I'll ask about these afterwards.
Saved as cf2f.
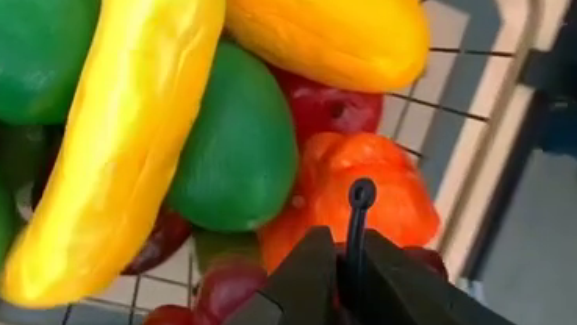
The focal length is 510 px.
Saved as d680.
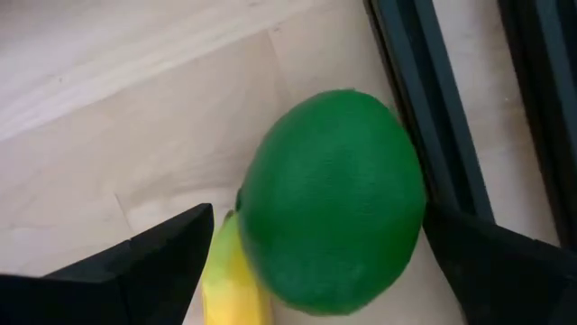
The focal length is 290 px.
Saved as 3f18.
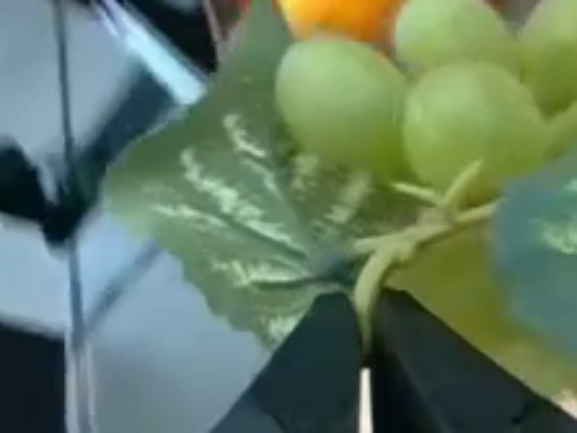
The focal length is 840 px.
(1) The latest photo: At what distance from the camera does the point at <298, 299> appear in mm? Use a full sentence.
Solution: From the lens, the point at <298, 299> is about 119 mm away.
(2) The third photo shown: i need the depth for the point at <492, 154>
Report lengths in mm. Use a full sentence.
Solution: The z-distance from the camera to the point at <492, 154> is 120 mm.
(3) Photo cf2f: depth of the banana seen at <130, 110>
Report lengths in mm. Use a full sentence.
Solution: Along the camera's viewing axis, the banana seen at <130, 110> is 144 mm out.
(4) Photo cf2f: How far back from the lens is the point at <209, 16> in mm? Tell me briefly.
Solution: The point at <209, 16> is at a depth of 145 mm.
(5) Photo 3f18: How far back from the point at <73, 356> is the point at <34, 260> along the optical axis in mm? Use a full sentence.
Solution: Compared with the point at <73, 356>, the point at <34, 260> is farther from the lens by 472 mm.
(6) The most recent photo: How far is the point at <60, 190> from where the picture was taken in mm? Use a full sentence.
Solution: The point at <60, 190> lies at roughly 816 mm from the camera.
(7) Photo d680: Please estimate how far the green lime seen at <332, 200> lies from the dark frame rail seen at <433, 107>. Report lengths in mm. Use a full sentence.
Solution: The straight-line distance between the green lime seen at <332, 200> and the dark frame rail seen at <433, 107> is 65 mm.
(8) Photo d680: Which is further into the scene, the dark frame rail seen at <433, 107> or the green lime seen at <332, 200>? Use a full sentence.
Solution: Between the green lime seen at <332, 200> and the dark frame rail seen at <433, 107>, the one that lies farther from the camera is the dark frame rail.
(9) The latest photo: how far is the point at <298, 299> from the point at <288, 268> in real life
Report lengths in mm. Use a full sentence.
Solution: The distance separating the point at <288, 268> and the point at <298, 299> is roughly 6 mm.
